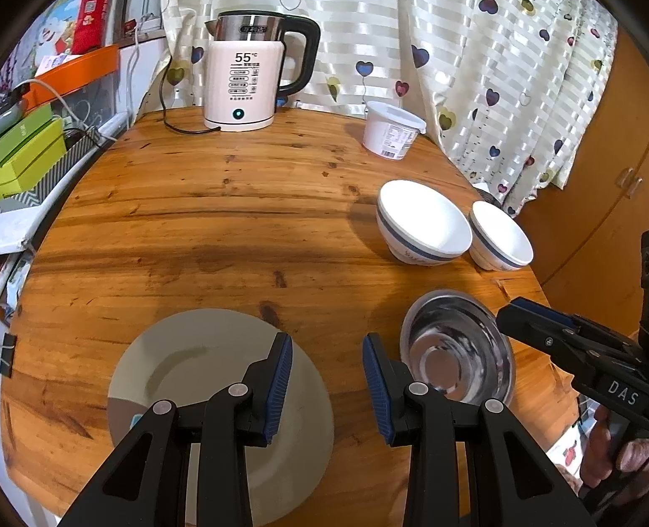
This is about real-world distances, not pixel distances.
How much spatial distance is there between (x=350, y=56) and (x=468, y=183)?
0.424 m

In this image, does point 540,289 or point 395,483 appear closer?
point 395,483

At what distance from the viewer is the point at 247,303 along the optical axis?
0.694 ft

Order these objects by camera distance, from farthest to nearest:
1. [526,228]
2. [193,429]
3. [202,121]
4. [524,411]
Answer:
[526,228]
[202,121]
[524,411]
[193,429]

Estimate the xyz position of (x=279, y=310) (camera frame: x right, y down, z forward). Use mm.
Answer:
(-38, 40, 214)

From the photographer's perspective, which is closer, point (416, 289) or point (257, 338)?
point (257, 338)

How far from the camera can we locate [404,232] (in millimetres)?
222

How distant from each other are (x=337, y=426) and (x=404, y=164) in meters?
0.453

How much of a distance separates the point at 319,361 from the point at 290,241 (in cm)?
12.8

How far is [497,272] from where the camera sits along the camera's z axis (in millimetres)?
318

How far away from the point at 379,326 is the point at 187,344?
0.162 m

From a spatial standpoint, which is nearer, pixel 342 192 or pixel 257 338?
pixel 257 338

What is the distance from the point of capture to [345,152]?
426 mm

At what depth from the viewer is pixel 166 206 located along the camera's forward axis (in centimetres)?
26.1

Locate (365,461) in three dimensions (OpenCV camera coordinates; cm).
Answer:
(3.1, 14.7, 14.7)

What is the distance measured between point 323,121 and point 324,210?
1.096 ft

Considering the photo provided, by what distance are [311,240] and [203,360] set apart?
16.3 centimetres

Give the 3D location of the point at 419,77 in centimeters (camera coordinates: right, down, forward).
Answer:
(23.6, -47.1, 48.8)

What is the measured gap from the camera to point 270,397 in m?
0.074

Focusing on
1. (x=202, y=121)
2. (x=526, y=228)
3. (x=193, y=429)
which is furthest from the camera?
(x=526, y=228)

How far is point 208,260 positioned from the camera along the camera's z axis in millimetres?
229

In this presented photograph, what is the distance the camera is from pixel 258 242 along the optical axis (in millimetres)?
255

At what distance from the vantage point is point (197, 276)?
21.6cm
